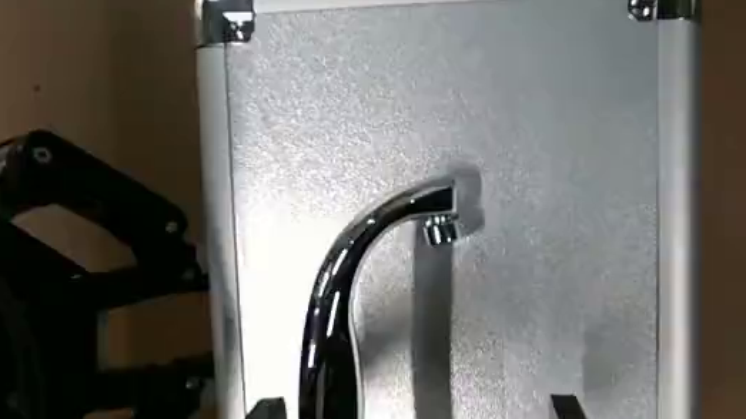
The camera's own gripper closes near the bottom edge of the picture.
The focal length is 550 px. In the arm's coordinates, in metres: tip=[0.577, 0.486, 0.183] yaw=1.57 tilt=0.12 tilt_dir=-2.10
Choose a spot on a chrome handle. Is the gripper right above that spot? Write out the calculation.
Chrome handle: at (334, 355)
Going straight down, the gripper lands at: (433, 382)
Gap right in the image ≈ -0.023 m
Gap up in the image ≈ 0.018 m
Image right, in the arm's axes = (cos(yaw), sin(yaw)) = (cos(1.57), sin(1.57)) = (0.001, 1.000)
Image up, in the arm's axes = (-sin(yaw), cos(yaw)) = (-1.000, 0.001)
Move = gap right × image right + gap up × image up = -0.023 × (0.001, 1.000) + 0.018 × (-1.000, 0.001) = (-0.018, -0.023) m
New position = tip + move = (0.577, 0.486) + (-0.018, -0.023) = (0.559, 0.463) m
Distance to move = √((-0.018)² + (-0.023)²) = 0.029 m
Lined up (within 0.02 m)? 0.029 ≥ 0.02, so no
